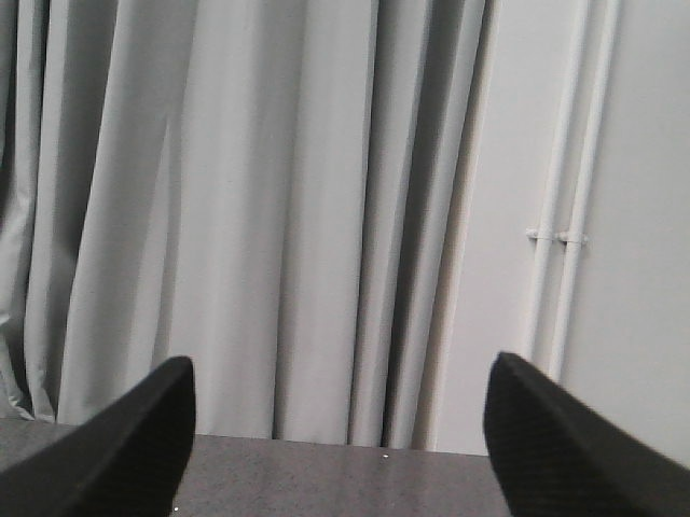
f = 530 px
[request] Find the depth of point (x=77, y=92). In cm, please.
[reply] It's about 69.3 cm away.
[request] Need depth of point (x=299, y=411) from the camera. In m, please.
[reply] Somewhere near 0.790 m.
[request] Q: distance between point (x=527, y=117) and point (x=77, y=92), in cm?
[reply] Somewhere around 62.7 cm.
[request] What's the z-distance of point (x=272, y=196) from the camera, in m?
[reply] About 0.749 m from the camera.
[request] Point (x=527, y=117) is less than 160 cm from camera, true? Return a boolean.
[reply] true
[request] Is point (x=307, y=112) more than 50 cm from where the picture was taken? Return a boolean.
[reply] true
